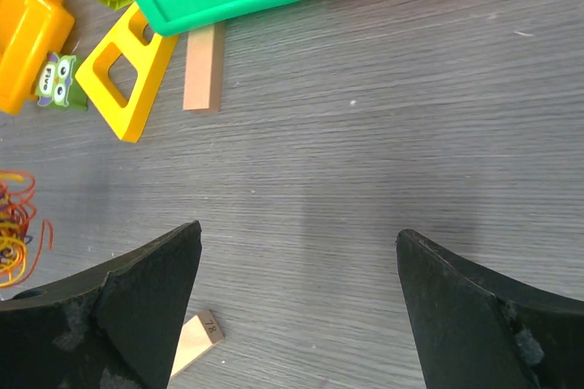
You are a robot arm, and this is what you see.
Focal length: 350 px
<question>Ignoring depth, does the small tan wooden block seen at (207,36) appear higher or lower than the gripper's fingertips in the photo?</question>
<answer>higher</answer>
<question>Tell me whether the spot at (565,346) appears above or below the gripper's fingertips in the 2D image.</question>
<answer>below</answer>
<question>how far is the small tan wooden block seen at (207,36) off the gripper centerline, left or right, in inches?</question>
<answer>2.7 left</answer>
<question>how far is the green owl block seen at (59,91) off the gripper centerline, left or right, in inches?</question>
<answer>9.0 left</answer>
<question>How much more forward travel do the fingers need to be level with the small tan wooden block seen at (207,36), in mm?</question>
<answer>173</answer>
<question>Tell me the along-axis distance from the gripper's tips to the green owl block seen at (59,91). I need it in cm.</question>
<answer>20.4</answer>
